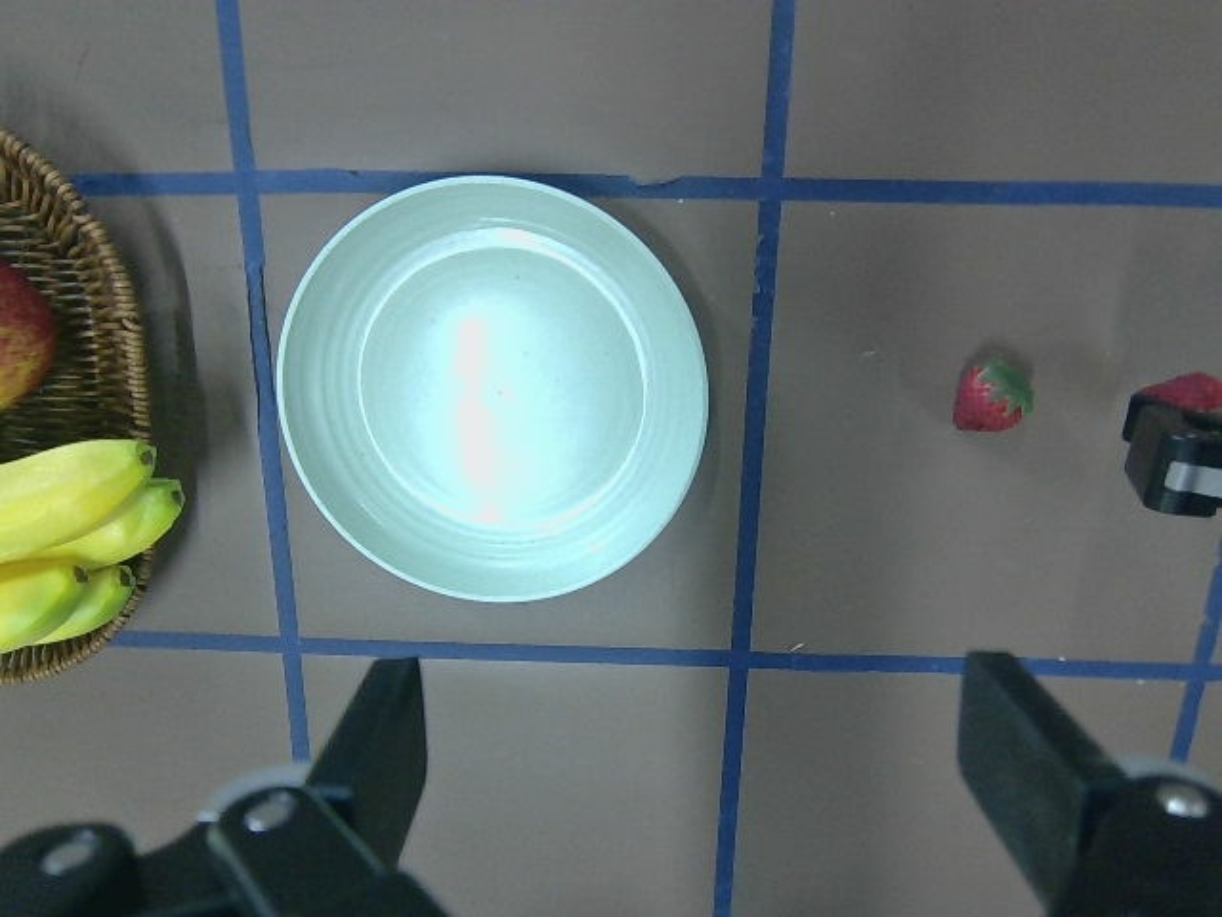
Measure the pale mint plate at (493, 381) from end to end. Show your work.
Actual size ≈ 19.6 cm
Endpoints: (277, 388), (707, 388)
Apparent size = 707 - 277 = 430 px
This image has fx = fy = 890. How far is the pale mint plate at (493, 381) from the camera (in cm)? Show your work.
Distance = focal length × actual size / apparent size = 890 × 19.6 / 430 = 40.6 cm
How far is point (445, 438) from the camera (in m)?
0.43
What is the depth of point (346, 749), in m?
0.11
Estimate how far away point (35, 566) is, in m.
0.37
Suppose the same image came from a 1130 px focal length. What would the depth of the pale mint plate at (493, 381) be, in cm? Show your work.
Distance = focal length × actual size / apparent size = 1130 × 19.6 / 430 = 51.5 cm
